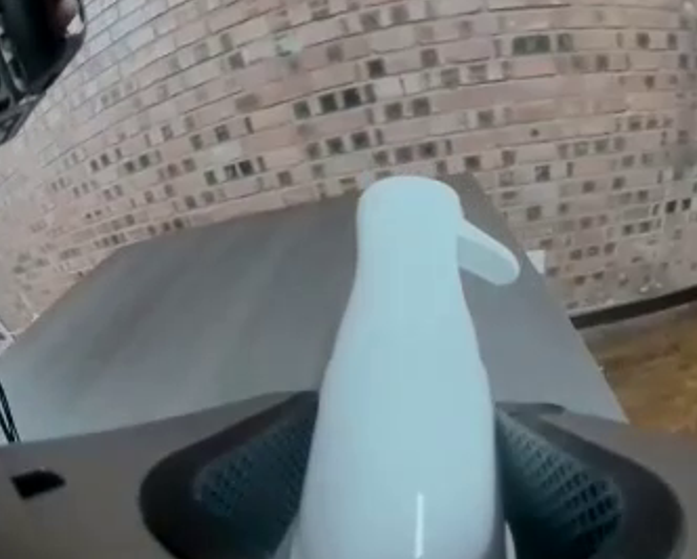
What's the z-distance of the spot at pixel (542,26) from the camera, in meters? 0.537 m
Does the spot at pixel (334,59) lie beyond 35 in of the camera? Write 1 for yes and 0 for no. 0
